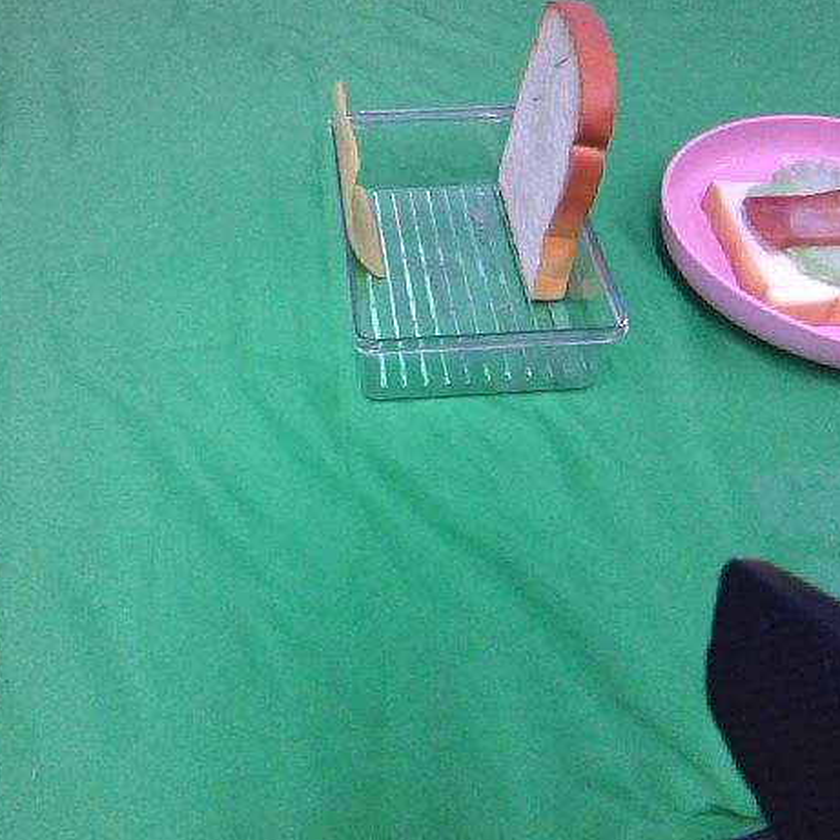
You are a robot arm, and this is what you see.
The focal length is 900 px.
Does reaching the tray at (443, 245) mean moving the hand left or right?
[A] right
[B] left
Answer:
[A] right
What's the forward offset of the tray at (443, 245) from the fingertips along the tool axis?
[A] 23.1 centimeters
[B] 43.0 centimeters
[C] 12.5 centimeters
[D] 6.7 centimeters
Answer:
[B] 43.0 centimeters
